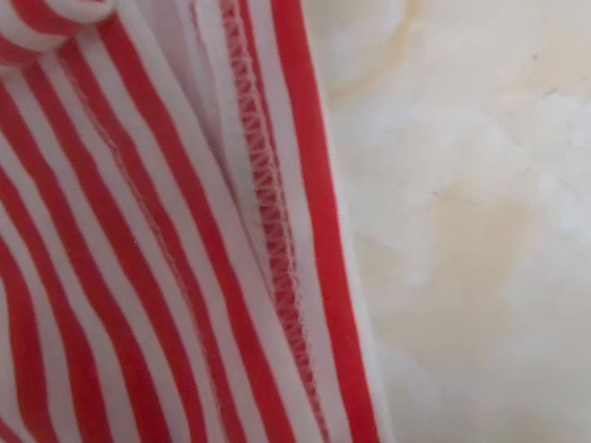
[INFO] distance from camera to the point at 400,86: 8.4cm.
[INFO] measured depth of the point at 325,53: 8.7cm.
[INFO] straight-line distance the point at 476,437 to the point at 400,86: 5.7cm.
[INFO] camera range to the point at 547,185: 8.0cm.
